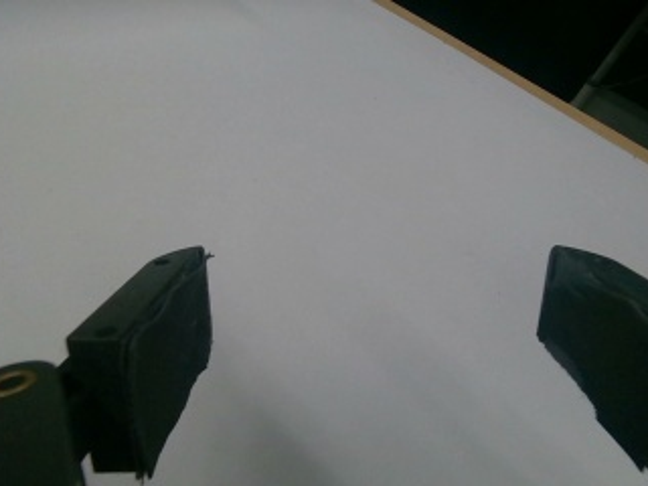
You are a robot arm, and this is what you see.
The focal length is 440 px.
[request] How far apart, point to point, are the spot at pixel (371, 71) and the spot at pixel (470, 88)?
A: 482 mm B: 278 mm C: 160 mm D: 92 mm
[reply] D: 92 mm
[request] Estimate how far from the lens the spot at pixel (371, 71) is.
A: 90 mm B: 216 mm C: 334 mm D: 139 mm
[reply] C: 334 mm
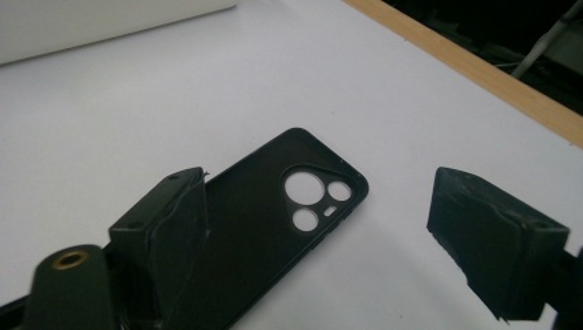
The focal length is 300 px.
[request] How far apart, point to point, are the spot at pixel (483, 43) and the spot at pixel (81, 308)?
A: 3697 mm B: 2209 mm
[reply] B: 2209 mm
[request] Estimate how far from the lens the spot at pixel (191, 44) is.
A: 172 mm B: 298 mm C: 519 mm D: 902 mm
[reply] B: 298 mm
